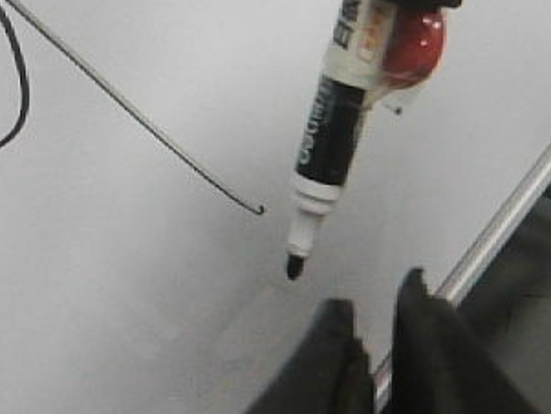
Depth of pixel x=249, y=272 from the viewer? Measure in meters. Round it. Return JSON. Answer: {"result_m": 0.44}
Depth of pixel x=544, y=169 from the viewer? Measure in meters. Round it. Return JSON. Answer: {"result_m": 0.56}
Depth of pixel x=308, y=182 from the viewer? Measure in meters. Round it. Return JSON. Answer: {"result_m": 0.24}
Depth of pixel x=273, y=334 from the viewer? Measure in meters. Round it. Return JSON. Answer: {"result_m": 0.45}
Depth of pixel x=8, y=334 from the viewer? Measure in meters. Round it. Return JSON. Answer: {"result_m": 0.39}
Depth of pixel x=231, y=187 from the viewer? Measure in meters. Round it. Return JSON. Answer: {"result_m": 0.44}
